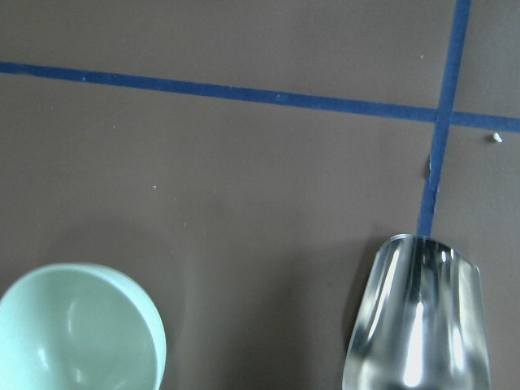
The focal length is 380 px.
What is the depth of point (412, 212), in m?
0.285
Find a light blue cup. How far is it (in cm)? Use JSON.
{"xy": [82, 328], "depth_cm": 31.5}
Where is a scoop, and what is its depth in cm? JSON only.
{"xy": [418, 337], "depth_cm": 26.2}
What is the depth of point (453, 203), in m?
0.280
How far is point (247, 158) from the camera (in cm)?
30.0
